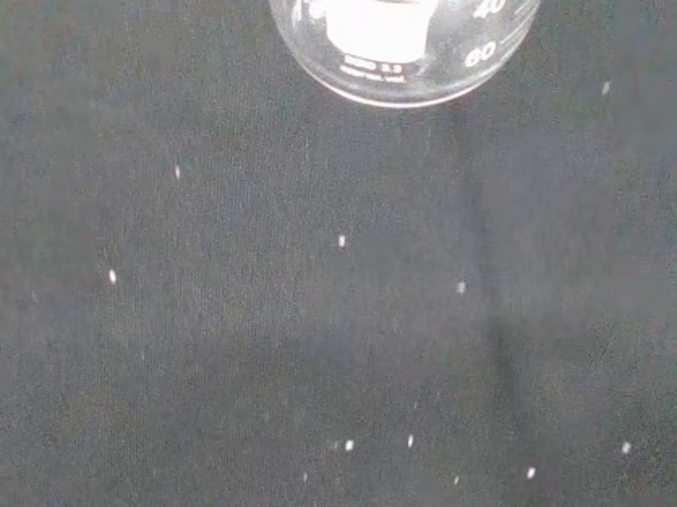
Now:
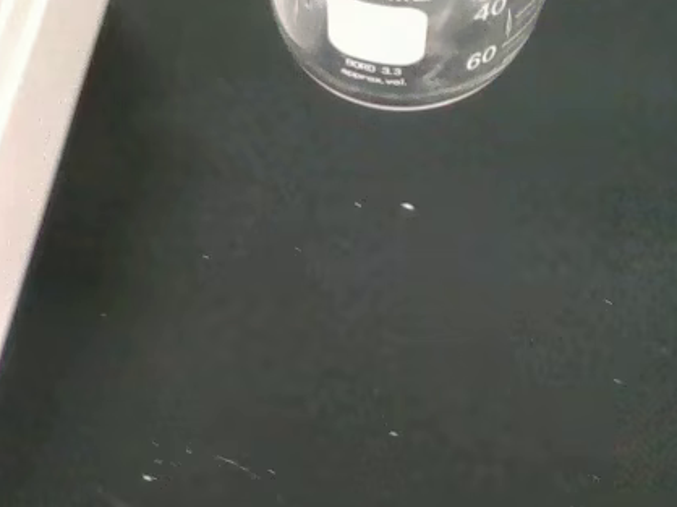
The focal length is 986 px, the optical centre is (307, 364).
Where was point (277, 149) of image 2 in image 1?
out of view
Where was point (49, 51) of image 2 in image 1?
out of view
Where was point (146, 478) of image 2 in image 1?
out of view
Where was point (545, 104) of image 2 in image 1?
out of view
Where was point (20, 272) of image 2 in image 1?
out of view
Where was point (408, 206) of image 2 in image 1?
out of view
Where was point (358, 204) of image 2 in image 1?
out of view
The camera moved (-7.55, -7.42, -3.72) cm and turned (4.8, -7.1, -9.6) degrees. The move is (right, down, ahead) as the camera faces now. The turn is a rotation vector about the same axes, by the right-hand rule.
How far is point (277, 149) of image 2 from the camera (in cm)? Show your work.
Same point in image 1: out of view, so can't triangulate
Estimated depth ≈ 35.7 cm
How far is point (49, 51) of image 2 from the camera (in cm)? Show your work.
Same point in image 1: out of view, so can't triangulate
Estimated depth ≈ 31.9 cm
